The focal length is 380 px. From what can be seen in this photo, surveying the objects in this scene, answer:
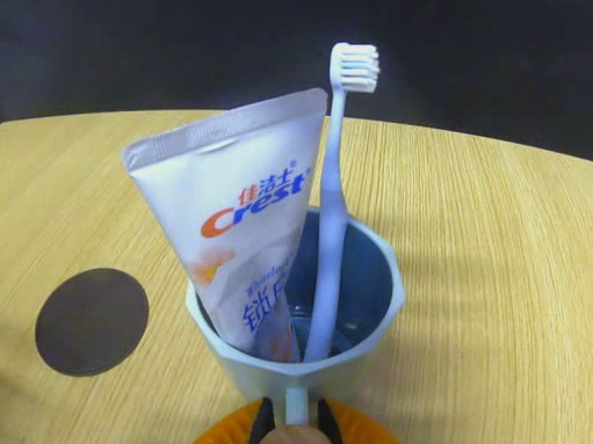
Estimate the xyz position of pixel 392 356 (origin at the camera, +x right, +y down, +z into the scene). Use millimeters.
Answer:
(54, 83, 188)

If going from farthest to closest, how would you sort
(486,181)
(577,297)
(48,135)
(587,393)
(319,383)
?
(48,135), (486,181), (577,297), (587,393), (319,383)

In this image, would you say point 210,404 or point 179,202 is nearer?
point 179,202

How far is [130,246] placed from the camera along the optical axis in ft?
0.843

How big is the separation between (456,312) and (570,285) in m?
0.099

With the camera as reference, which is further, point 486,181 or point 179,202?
point 486,181

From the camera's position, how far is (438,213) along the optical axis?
0.869ft

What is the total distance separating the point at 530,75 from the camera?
26.2 centimetres

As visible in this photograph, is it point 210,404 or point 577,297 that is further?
point 577,297

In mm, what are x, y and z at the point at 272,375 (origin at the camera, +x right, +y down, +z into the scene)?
(-7, 50, 98)

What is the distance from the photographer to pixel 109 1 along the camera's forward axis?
0.278 metres

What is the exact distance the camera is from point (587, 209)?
0.262 meters

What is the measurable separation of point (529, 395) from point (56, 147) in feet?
1.706

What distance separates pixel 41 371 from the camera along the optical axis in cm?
18.1

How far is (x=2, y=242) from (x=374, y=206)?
33.2 centimetres

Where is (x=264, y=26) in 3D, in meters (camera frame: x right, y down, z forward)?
(-0.028, -0.201, 0.293)

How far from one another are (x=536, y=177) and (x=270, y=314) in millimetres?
308

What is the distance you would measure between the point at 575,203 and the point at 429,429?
257 millimetres

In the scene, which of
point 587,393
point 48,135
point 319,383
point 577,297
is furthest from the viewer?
point 48,135

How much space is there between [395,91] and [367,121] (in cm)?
4.8

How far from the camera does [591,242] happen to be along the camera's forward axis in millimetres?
235

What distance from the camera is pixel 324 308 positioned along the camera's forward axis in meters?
0.126

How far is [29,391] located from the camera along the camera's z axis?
170 millimetres
